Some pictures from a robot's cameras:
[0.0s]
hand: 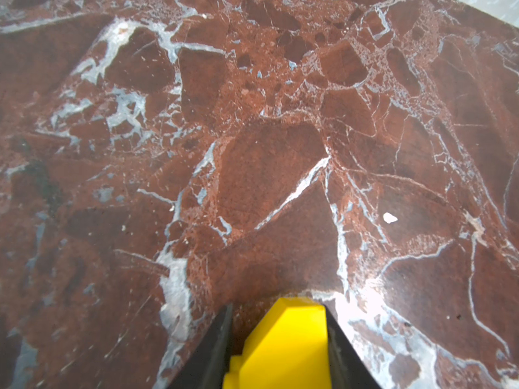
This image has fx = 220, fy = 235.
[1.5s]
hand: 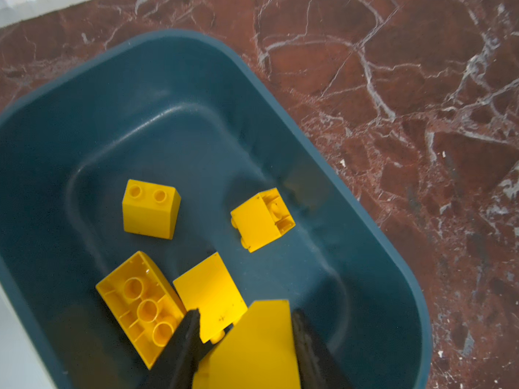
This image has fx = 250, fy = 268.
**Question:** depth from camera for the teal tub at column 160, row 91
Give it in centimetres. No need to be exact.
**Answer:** approx. 18 centimetres

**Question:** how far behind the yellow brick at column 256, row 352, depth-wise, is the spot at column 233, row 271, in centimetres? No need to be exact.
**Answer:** approx. 11 centimetres

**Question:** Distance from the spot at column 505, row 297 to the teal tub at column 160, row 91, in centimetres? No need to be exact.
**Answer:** approx. 32 centimetres

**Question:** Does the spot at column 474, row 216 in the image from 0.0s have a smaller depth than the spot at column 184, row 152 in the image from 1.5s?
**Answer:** yes

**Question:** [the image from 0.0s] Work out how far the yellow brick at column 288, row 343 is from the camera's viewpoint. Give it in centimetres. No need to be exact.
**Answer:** approx. 8 centimetres

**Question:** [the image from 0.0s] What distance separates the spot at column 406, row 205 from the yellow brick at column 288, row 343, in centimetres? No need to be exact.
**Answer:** approx. 9 centimetres

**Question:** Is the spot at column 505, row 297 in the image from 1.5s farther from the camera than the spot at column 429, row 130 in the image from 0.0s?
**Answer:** yes

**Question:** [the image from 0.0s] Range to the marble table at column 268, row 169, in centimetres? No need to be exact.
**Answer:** approx. 12 centimetres

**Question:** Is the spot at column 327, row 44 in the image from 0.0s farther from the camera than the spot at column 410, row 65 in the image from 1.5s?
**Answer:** no

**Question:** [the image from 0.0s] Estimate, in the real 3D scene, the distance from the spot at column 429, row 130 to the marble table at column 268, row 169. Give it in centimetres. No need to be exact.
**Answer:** approx. 11 centimetres

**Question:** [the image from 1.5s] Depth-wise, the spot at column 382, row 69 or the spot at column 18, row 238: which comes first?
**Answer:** the spot at column 18, row 238

